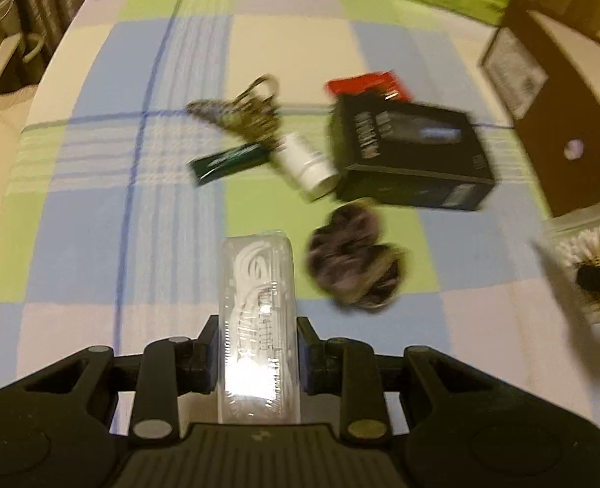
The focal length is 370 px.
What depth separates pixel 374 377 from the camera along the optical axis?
3.27 inches

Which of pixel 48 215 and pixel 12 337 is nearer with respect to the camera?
pixel 12 337

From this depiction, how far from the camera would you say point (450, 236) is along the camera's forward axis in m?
0.27

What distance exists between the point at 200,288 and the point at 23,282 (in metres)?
0.13

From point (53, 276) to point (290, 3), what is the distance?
41.2cm

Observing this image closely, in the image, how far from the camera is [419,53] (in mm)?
385

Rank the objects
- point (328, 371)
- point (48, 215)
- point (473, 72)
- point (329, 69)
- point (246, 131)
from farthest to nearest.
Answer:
point (473, 72)
point (329, 69)
point (246, 131)
point (48, 215)
point (328, 371)

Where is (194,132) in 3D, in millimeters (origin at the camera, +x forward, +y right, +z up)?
(285, -86, 92)

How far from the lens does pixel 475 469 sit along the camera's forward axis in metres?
0.05

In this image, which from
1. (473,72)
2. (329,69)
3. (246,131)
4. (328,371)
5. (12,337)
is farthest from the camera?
(473,72)

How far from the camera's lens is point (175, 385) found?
7.6 cm

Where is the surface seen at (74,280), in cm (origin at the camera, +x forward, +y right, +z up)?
(21.4, -15.1, -2.5)

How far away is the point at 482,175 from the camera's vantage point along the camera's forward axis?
25.3 cm

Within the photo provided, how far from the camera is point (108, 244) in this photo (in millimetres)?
230

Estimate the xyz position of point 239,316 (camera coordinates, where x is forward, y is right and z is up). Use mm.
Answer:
(134, -22, -27)

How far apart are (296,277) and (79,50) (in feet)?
1.14

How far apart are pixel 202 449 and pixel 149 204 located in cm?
22.4

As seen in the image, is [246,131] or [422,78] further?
[422,78]

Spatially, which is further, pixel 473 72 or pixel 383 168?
pixel 473 72

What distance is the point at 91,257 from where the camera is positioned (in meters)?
0.22

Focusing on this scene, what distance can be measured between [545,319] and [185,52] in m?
0.42

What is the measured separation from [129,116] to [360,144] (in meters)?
0.20

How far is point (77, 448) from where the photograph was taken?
0.156ft
